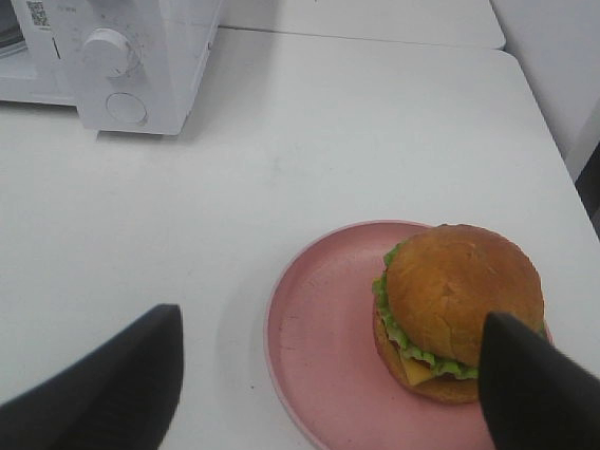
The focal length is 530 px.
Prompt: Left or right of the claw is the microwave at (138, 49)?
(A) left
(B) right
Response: (A)

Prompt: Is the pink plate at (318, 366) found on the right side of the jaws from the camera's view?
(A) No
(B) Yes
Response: (A)

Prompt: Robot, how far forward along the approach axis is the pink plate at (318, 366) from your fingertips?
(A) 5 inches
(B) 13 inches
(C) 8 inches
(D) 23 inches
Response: (C)

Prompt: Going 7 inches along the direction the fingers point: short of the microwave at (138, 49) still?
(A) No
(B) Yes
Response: (B)

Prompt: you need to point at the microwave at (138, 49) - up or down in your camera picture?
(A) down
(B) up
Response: (B)

